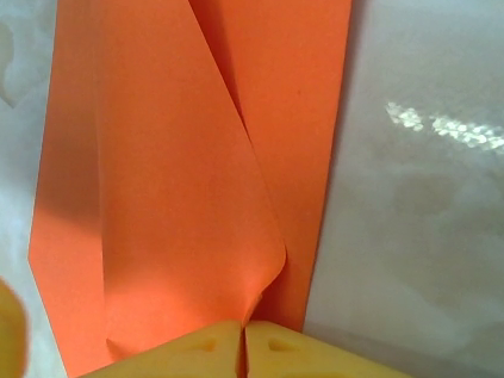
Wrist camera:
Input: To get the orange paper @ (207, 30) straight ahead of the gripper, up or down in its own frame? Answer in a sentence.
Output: To aim directly at the orange paper @ (207, 30), the end effector must shift, in its own frame, up.
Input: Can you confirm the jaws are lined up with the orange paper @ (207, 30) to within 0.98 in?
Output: No.
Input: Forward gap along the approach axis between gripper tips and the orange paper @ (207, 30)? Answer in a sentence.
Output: In the gripper's forward direction, the gap from the tips to the orange paper @ (207, 30) measures 2.8 cm.
